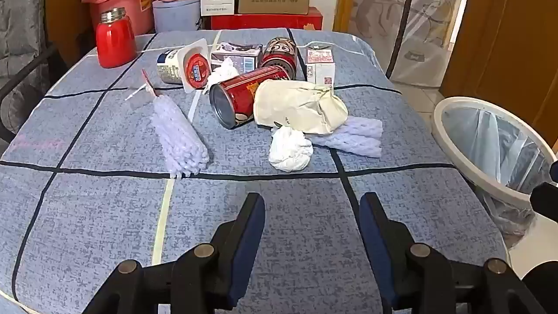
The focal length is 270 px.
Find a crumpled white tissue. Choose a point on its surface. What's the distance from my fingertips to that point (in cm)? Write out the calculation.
Where the fingertips would meet: pixel (313, 198), depth ~ 13.1 cm
Crumpled white tissue: pixel (291, 149), depth ~ 23.1 cm
Ahead = object depth - fingertip depth = 23.1 - 13.1 = 10.0 cm
Right of the fingertips ~ -2.0 cm
Down from the fingertips ~ -1.7 cm
Straight-line distance = sqrt(ahead**2 + right**2 + down**2) = sqrt(10.0**2 + (-2.0)**2 + (-1.7)**2) = 10.3 cm
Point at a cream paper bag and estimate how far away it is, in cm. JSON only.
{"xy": [297, 105], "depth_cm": 23.7}
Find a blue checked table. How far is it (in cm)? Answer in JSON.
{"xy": [113, 217], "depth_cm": 16.6}
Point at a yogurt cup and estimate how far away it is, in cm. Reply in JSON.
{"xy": [184, 68], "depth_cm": 31.0}
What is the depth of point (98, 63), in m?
0.382
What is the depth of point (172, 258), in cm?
15.3
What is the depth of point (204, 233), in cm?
17.6
